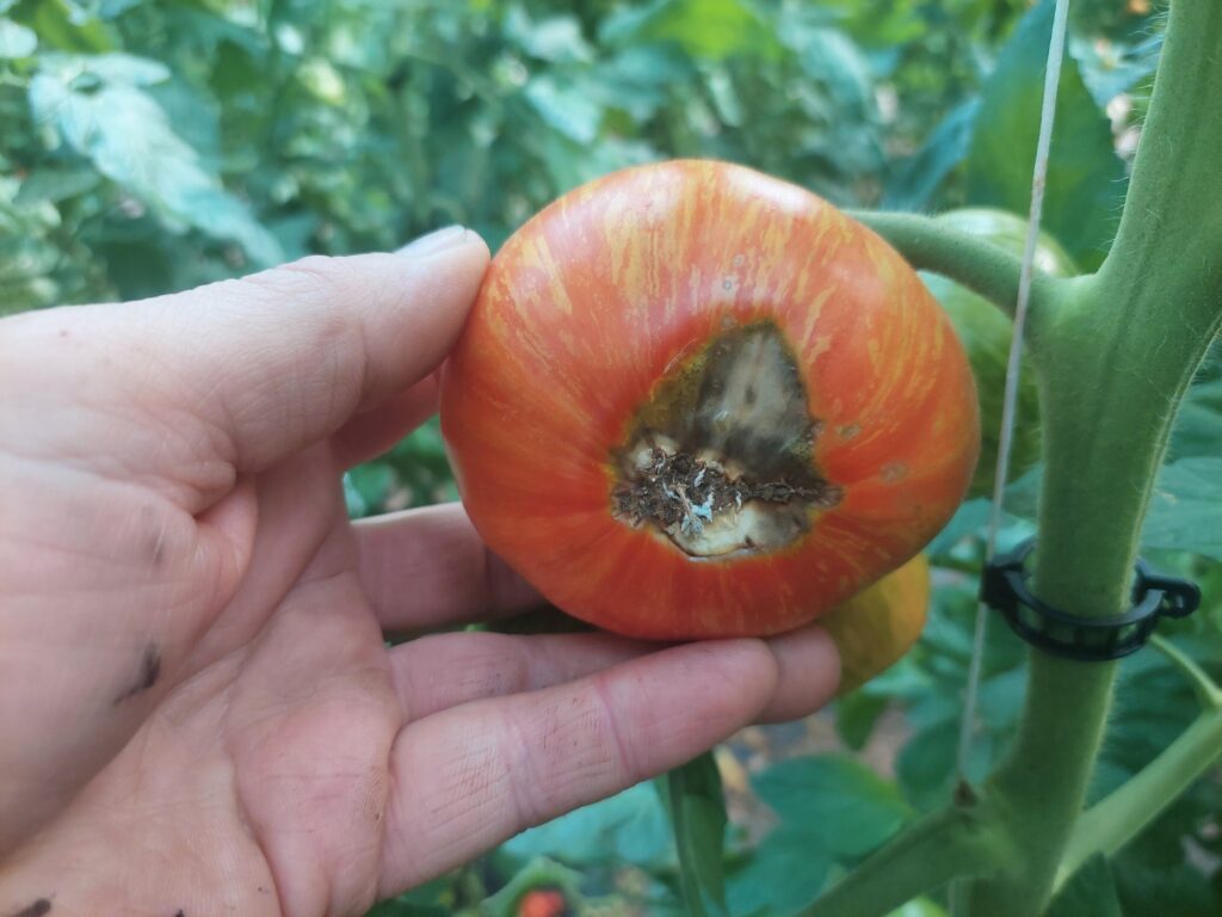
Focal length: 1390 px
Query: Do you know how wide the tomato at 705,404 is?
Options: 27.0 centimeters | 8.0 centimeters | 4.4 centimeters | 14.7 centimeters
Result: 8.0 centimeters
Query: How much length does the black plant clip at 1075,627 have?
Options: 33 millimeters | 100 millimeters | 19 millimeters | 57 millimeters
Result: 33 millimeters
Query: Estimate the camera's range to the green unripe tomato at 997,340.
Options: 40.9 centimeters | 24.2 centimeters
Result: 24.2 centimeters
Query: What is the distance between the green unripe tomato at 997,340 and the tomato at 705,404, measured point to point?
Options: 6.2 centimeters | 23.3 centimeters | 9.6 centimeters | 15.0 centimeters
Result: 6.2 centimeters
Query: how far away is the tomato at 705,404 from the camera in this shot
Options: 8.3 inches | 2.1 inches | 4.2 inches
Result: 8.3 inches
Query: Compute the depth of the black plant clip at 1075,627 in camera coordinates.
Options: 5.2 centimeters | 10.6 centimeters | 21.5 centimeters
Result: 21.5 centimeters
